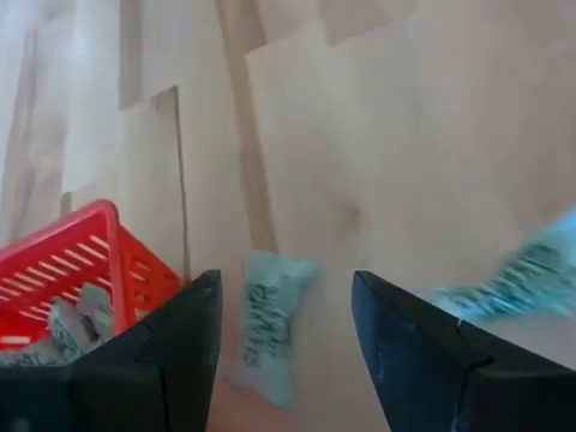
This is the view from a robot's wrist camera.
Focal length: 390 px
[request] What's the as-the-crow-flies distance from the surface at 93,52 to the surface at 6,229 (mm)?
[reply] 135 millimeters
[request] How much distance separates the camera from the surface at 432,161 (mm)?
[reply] 159 millimeters
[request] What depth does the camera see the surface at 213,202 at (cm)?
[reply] 18.5 centimeters
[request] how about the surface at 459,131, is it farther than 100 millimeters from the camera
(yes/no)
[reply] yes
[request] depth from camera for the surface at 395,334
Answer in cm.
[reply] 8.2 centimeters
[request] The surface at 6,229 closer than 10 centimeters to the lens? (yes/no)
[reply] no
